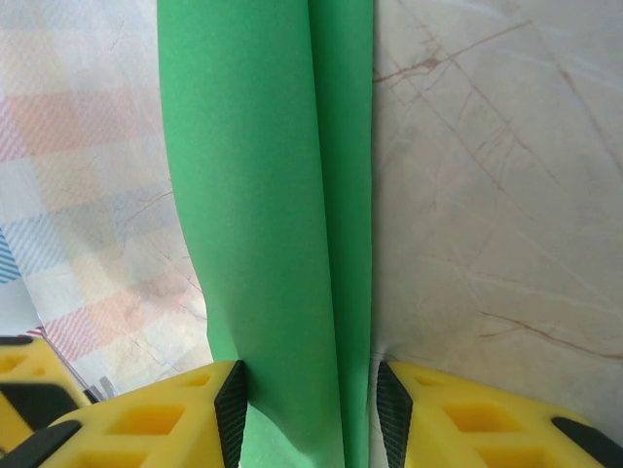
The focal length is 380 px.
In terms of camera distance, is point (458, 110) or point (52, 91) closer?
point (458, 110)

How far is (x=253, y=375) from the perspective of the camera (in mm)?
80

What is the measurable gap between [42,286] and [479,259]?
0.494 m

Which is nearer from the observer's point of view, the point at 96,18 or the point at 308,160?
the point at 308,160

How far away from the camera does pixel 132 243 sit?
18.2 cm

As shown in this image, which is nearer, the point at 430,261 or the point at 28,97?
the point at 430,261

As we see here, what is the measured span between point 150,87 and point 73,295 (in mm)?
271

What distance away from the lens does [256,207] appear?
65 millimetres

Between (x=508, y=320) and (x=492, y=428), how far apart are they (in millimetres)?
20

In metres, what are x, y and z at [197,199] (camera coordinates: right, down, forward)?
(-0.020, -0.007, 0.071)

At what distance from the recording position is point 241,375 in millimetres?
88

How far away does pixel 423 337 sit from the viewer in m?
0.081

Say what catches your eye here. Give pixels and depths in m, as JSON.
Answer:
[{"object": "folded strip", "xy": [263, 195], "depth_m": 0.065}]

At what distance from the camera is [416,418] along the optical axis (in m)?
0.065

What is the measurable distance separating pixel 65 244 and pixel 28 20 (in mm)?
155

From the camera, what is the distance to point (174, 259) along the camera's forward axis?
0.509 ft

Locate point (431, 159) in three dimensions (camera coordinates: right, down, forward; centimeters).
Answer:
(2.2, -1.3, 6.6)

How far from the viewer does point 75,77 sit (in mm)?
162
